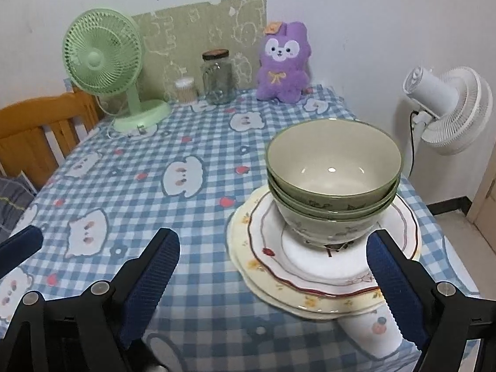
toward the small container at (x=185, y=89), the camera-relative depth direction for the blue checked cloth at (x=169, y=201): farther
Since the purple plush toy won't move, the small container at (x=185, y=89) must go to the right in the image to meet it.
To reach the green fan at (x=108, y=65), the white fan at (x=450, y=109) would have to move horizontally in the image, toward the left.
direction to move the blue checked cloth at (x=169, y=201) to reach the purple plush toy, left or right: right
